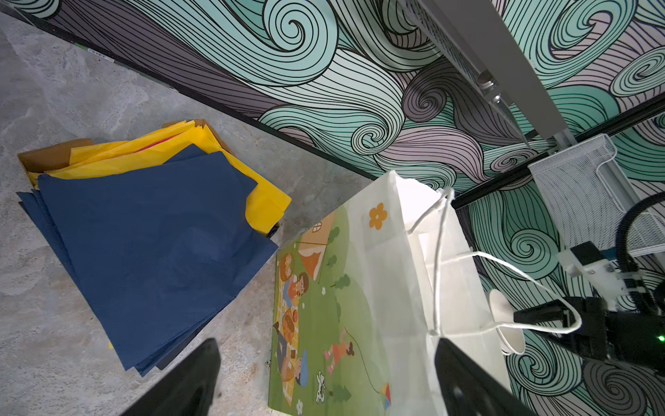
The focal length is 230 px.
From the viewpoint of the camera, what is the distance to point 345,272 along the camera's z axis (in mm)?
258

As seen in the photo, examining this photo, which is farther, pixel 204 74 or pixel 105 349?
pixel 204 74

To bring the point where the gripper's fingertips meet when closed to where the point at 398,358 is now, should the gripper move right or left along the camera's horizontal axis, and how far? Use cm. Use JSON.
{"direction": "right", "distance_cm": 5.6}

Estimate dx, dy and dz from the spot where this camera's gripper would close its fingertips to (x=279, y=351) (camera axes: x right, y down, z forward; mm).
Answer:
(-69, 136, 246)

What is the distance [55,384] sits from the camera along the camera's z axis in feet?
0.751

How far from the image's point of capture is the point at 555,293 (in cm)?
63.6

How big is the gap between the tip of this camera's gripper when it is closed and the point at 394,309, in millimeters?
118

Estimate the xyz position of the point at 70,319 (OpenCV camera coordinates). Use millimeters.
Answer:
(-278, 106, 252)

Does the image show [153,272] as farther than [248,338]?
No

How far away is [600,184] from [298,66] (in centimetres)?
74.8

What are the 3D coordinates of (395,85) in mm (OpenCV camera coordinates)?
(149, -262, 510)

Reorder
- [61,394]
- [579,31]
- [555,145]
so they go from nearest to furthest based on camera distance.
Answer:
[61,394]
[579,31]
[555,145]

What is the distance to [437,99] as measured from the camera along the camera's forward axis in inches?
21.42

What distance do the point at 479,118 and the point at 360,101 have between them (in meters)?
0.318

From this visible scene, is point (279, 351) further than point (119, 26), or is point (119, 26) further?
point (119, 26)

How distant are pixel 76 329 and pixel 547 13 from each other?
80.0cm

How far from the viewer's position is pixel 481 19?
0.858ft

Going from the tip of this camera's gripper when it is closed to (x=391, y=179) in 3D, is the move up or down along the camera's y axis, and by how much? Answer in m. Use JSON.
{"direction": "up", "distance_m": 0.083}

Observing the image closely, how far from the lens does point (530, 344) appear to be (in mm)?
656

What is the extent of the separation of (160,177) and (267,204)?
145 mm

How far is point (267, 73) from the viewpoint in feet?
1.527

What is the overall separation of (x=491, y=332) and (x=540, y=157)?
733 mm

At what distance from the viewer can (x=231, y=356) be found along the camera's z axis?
1.055 feet

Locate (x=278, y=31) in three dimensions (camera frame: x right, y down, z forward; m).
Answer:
(-0.087, -0.299, 0.409)

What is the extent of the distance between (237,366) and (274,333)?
63 mm

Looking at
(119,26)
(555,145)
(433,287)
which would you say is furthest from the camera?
(555,145)

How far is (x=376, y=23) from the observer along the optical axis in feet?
1.341
